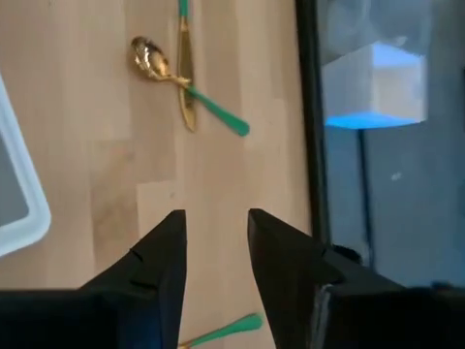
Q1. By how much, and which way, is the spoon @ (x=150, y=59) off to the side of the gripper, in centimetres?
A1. About 5.0 centimetres to the left, I think.

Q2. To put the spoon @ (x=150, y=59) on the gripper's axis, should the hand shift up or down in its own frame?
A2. Move up.

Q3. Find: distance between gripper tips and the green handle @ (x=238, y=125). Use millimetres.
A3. Roughly 300 millimetres.

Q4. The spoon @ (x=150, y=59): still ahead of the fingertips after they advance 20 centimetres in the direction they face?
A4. Yes.

